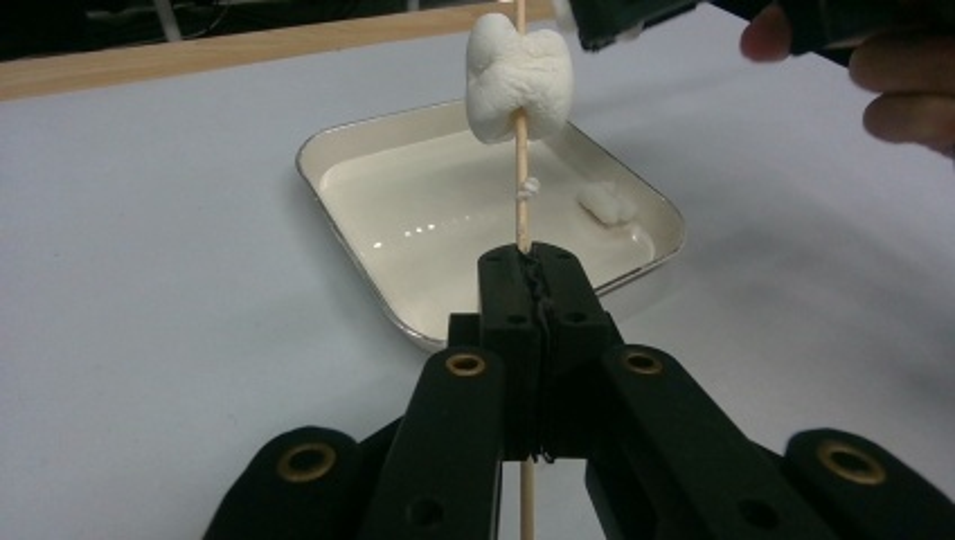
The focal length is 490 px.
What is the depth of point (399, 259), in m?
0.221
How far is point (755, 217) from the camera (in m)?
0.272
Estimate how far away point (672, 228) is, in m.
0.236
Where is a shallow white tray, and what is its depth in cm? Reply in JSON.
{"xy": [413, 185], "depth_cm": 25.7}
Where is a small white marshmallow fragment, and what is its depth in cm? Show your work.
Pixel: (611, 208)
Edge pixels: (588, 184), (624, 221)
Size in pixels = √((624 − 588)² + (221 − 184)²) = 52 px
Actual size ≈ 2.8 cm
Distance from the camera = focal length × actual size ÷ size in pixels = 490 × 2.8 ÷ 52 = 26.4 cm
